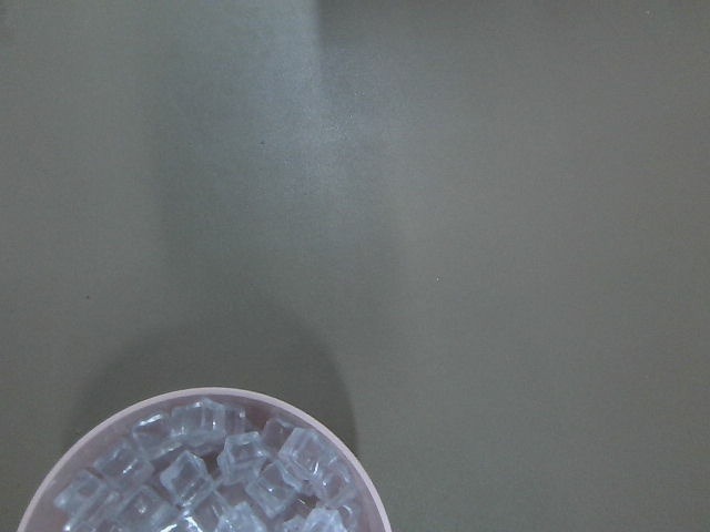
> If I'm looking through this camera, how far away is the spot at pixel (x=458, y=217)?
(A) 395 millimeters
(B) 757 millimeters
A
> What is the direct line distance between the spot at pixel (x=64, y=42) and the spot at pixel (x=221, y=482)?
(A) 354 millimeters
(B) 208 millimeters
A
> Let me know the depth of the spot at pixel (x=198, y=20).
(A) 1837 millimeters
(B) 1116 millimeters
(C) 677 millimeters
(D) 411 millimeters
D
